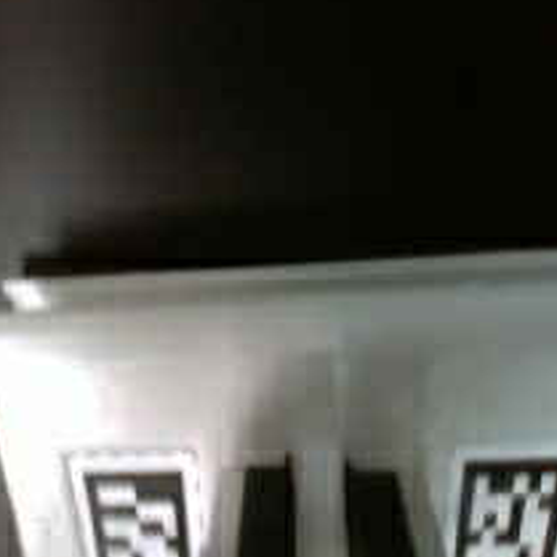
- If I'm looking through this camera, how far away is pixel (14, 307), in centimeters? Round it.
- 8 centimeters
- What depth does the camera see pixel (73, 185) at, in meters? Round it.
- 0.08 meters
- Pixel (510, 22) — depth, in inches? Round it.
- 3 inches
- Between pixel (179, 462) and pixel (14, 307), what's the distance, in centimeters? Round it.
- 4 centimeters
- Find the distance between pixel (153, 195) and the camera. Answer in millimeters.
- 83 millimeters
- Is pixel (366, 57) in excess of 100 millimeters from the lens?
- No
